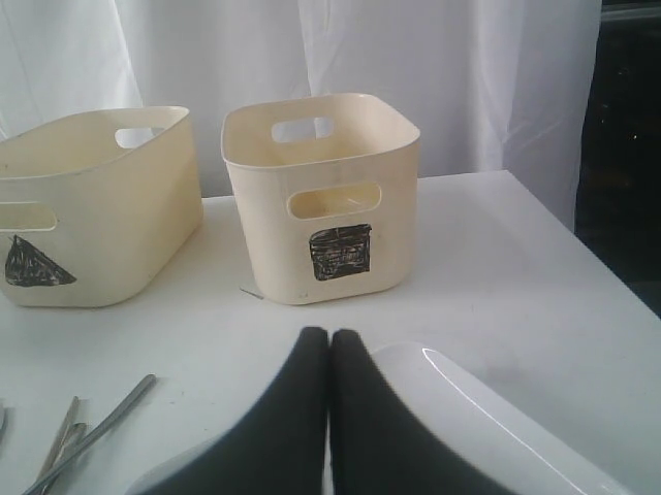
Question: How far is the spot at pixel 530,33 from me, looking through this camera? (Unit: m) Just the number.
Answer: 0.678

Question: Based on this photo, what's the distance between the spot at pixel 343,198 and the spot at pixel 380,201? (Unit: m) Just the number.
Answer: 0.195

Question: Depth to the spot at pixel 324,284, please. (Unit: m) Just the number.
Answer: 0.472

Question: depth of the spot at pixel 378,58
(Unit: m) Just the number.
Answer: 0.716

